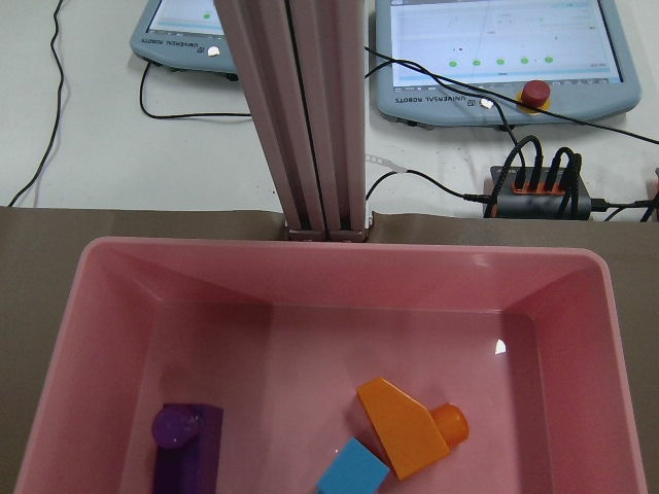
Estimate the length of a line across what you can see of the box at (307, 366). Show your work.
Physical span: about 32.1 cm
Opposite edges: (50, 366), (624, 366)
Apparent span = 624 - 50 = 574 px
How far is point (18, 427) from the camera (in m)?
0.363
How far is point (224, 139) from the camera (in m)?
0.597
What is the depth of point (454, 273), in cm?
31.3
